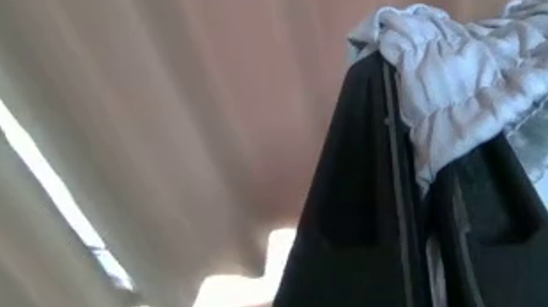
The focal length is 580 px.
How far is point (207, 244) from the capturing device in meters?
1.111

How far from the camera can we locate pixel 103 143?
88.7 centimetres

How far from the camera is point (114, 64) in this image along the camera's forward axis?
819mm

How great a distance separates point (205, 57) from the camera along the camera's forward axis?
89.1 cm

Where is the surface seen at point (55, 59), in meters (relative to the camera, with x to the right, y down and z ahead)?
(-0.278, -0.125, 0.783)

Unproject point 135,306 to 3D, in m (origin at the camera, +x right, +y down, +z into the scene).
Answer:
(-0.234, 0.261, 1.077)

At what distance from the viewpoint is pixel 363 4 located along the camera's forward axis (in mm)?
965

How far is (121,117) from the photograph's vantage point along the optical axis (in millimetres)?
880

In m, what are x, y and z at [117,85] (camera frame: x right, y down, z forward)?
(-0.216, -0.099, 0.844)

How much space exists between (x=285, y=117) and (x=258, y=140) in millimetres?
63

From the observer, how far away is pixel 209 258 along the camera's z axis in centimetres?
114.0

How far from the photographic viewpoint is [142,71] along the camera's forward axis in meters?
0.834

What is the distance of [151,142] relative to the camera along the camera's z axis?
0.923m

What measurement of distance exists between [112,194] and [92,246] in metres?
0.089

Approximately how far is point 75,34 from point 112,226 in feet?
1.067

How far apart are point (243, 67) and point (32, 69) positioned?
0.982 feet
